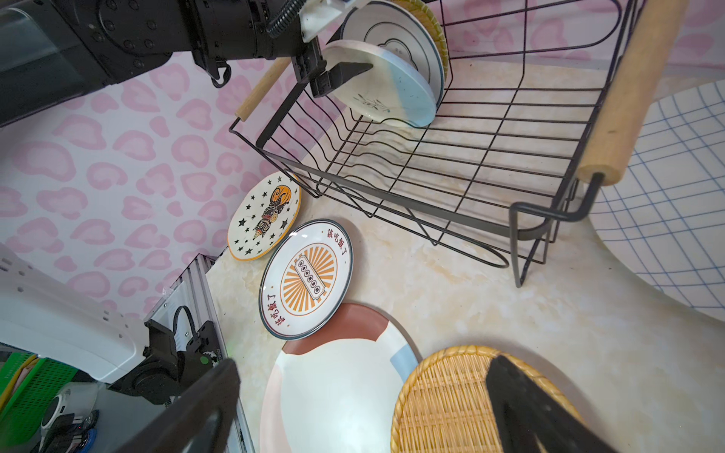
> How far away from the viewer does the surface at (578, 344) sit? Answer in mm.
about 244 mm
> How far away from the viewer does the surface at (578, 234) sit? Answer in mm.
about 283 mm
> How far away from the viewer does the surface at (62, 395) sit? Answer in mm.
about 575 mm
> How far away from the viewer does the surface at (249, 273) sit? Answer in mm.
about 538 mm
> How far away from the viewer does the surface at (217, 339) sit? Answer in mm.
about 490 mm
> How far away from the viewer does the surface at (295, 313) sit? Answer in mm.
about 417 mm
